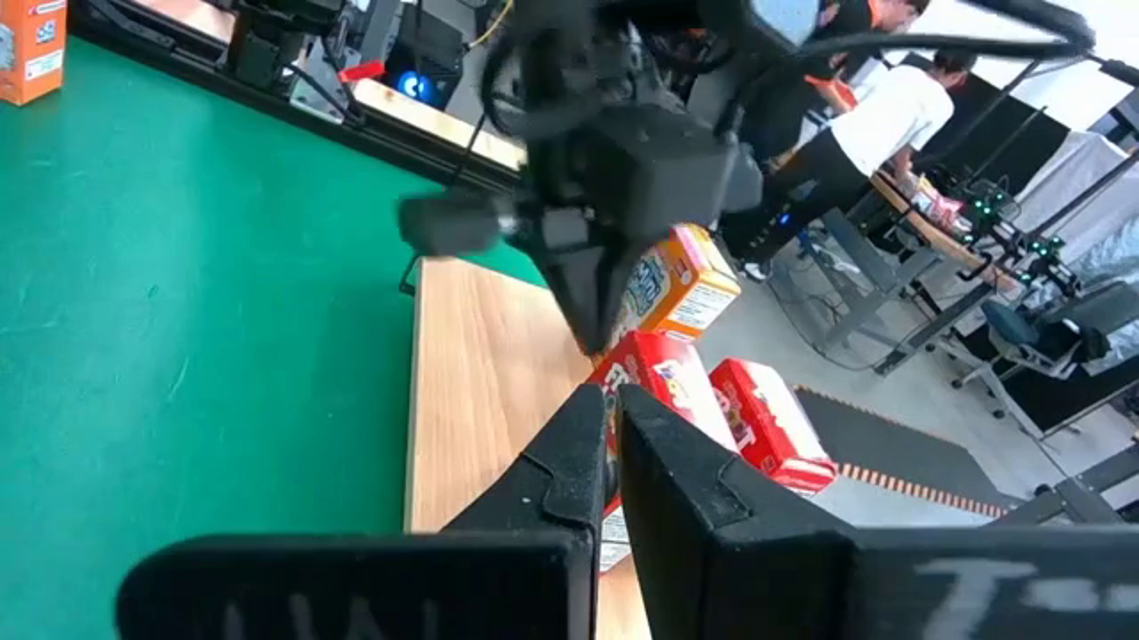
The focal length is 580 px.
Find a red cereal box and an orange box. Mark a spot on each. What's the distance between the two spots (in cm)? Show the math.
Red cereal box: pixel (776, 438), depth ~ 28.5 cm
Orange box: pixel (32, 50), depth ~ 38.7 cm
Gap in the image plane ~ 52.1 cm
Depth gap = 38.7 - 28.5 = 10.2 cm
Total distance = sqrt(gap in the image plane**2 + depth gap**2) = sqrt(52.1**2 + 10.2**2) = 53.1 cm
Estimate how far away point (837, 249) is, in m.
3.553
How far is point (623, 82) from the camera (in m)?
0.250
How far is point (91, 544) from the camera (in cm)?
24.9
